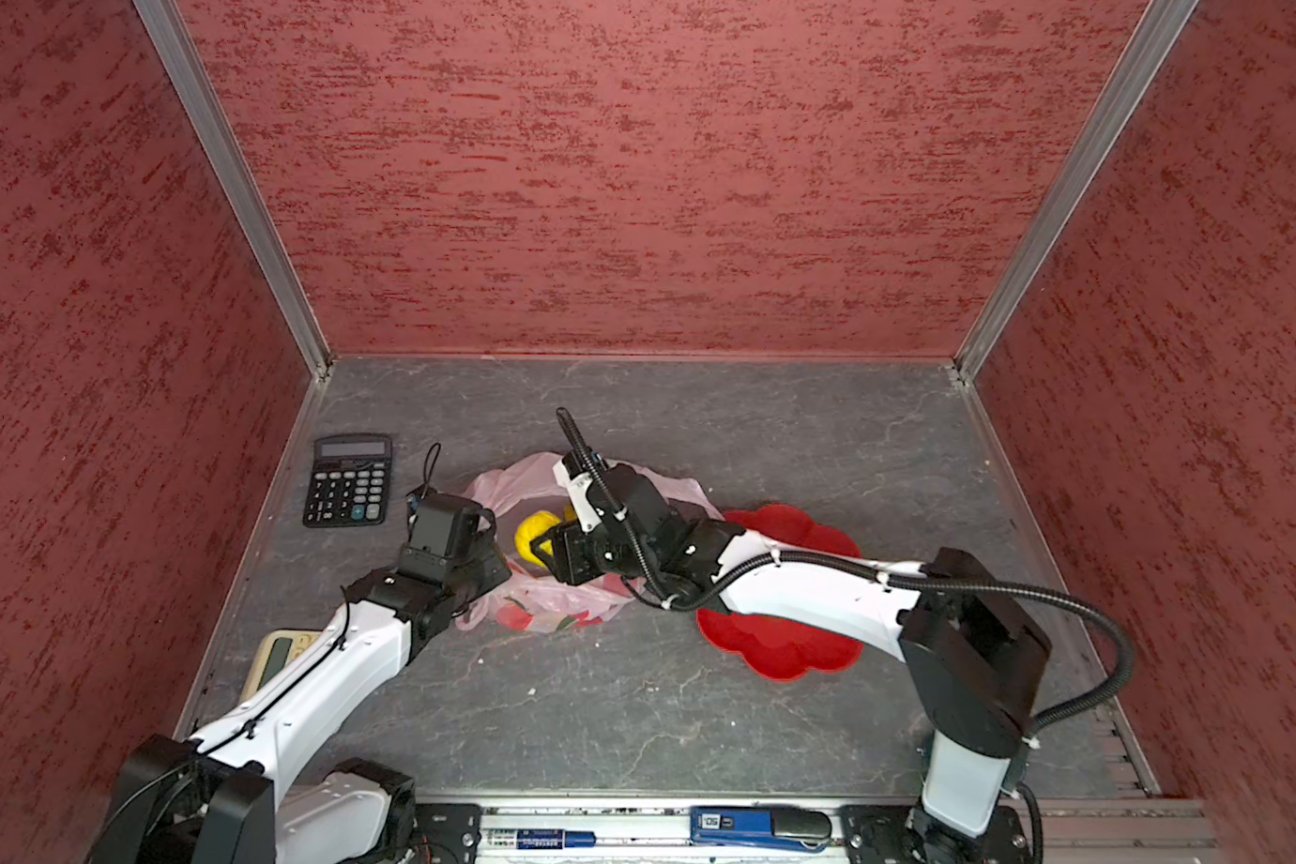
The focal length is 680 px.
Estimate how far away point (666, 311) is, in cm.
118.9
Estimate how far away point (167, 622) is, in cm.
85.3
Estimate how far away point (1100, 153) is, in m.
0.944
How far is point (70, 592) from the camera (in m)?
0.700
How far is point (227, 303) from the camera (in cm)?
99.2
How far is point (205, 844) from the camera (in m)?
0.402
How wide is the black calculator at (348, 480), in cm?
12.9
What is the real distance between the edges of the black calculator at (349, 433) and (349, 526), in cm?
15.9
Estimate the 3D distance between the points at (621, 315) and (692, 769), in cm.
71.6
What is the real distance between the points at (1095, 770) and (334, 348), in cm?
131.6
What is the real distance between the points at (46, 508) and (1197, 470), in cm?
124.5
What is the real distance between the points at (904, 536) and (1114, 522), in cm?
26.4
